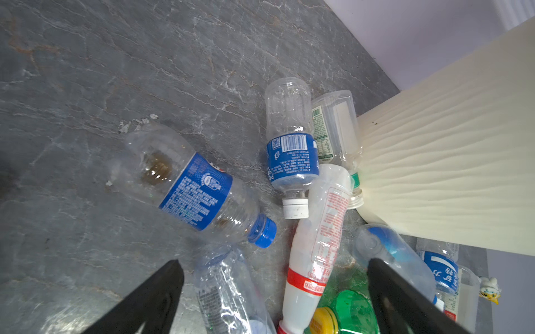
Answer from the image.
In standard image coordinates, where y grows downward, which of the green bottle at column 344, row 311 or the white cap at column 294, row 205 has the smaller y value? The white cap
If the robot collected items in top-down order as shown in the photo, which of the green bottle at column 344, row 311 or the white cap at column 294, row 205 would be collected earlier? The white cap
